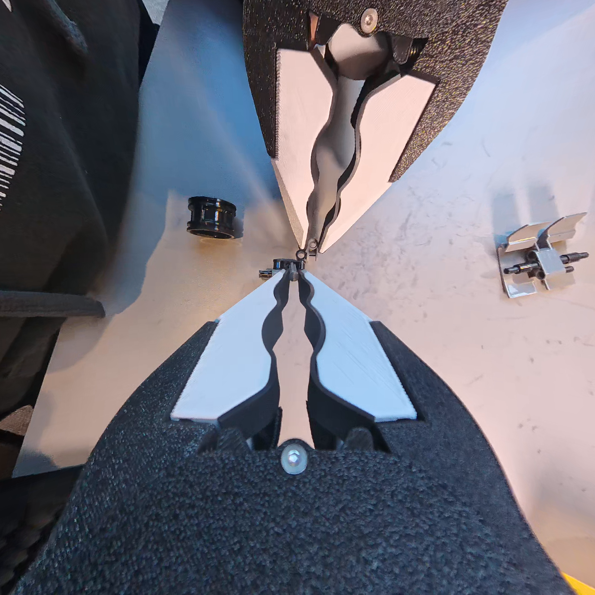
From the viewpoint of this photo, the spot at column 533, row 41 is 190 millimeters away.
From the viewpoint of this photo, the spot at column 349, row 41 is 104 millimeters away.
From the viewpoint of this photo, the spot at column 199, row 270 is 184 millimeters away.
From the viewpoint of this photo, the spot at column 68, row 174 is 129 millimeters away.
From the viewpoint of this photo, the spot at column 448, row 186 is 191 millimeters away.
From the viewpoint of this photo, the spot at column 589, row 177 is 197 millimeters away.
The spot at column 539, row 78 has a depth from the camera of 191 millimeters.
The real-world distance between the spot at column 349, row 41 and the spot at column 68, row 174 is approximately 149 millimeters.
